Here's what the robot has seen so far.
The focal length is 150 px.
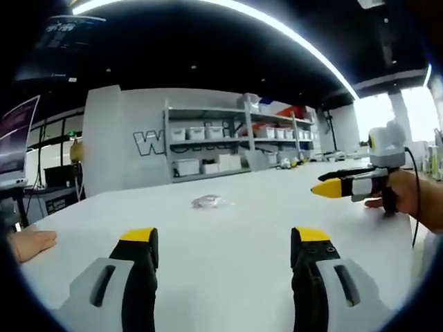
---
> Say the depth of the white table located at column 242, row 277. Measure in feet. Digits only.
0.4
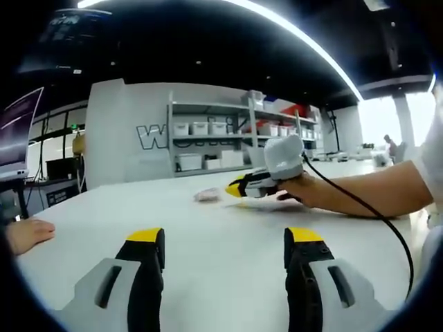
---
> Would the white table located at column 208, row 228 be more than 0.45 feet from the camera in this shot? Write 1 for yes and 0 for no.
1
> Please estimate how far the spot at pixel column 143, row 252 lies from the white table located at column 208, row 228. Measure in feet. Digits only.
0.6
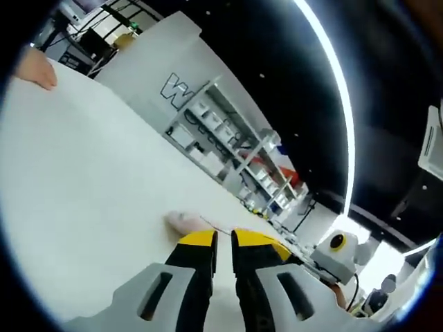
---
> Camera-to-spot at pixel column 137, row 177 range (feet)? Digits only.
0.7
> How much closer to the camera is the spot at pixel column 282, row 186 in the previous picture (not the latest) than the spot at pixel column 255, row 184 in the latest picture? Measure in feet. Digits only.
14.9
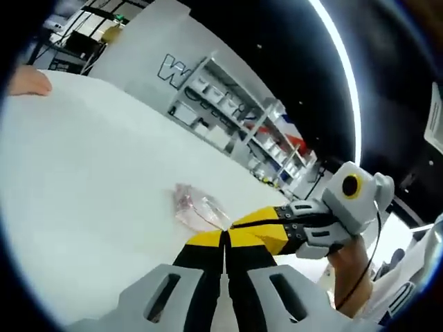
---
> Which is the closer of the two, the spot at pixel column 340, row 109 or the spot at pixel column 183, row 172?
spot at pixel column 183, row 172
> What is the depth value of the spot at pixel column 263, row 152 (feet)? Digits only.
15.3
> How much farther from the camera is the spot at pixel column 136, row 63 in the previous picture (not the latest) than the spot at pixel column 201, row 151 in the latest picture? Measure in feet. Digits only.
5.6
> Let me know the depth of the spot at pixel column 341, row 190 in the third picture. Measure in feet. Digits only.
14.0
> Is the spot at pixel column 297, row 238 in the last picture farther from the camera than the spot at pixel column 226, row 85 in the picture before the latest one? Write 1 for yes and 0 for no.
0
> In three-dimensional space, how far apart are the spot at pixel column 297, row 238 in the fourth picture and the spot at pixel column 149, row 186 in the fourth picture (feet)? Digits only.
0.6
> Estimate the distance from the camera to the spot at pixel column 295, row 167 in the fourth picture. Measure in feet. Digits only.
16.7
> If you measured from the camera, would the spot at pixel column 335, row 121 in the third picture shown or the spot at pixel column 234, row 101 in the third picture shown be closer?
spot at pixel column 335, row 121 in the third picture shown
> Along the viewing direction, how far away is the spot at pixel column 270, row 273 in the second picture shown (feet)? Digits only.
0.4
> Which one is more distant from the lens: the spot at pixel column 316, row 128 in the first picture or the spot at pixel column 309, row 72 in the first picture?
spot at pixel column 316, row 128 in the first picture
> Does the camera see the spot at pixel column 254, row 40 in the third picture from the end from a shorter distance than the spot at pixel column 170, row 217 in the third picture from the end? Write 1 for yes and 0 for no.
0
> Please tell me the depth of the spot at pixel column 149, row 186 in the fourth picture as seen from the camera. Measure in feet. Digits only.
0.6
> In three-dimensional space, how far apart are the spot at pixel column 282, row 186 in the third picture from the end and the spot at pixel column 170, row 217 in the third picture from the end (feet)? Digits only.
0.8
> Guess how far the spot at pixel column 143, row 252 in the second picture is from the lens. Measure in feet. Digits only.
0.2
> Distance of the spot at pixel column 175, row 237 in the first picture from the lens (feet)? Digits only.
0.7
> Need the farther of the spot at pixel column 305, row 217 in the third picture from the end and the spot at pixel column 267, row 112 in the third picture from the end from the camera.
spot at pixel column 267, row 112 in the third picture from the end
